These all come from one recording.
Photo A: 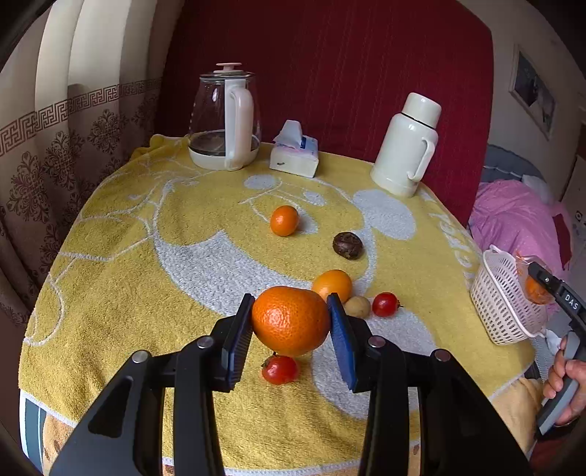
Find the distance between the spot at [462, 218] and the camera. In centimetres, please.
Approximately 105 cm.
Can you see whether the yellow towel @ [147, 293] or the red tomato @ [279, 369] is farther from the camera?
I'd go with the yellow towel.
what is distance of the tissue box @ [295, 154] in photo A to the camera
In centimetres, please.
Maybe 41 cm.
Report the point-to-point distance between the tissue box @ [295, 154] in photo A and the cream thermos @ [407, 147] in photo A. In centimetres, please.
It's about 24 cm.
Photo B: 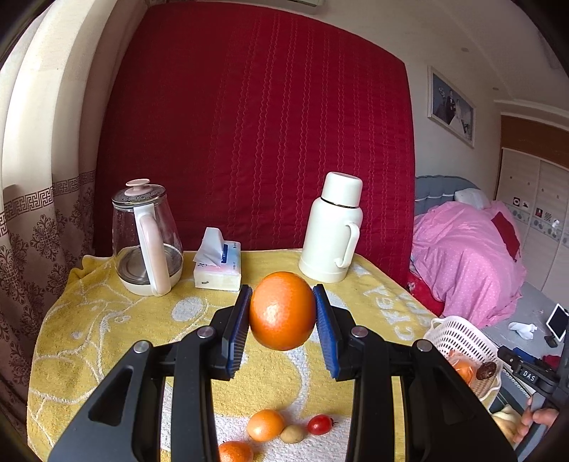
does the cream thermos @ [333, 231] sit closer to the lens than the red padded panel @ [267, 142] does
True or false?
true
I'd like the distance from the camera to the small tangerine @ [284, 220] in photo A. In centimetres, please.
Somewhere near 28 cm.
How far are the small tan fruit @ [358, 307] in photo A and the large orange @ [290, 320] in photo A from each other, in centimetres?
They're about 14 cm apart.
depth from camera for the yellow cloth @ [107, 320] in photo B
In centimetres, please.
Approximately 25 cm.
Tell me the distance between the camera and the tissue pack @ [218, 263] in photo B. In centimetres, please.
About 42 cm.
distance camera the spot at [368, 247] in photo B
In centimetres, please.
Approximately 111 cm.
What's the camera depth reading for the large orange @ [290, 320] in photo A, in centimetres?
I'd say 9 cm.
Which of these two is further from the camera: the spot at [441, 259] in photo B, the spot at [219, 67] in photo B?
The spot at [441, 259] in photo B is farther.
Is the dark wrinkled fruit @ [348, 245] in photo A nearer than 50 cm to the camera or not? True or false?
true
